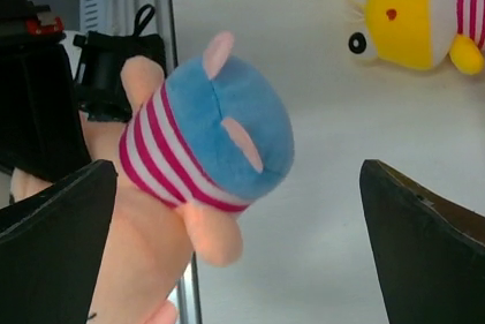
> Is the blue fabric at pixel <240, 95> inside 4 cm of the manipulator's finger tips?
no
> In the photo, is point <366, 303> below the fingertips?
yes
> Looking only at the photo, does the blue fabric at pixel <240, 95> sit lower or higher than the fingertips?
higher
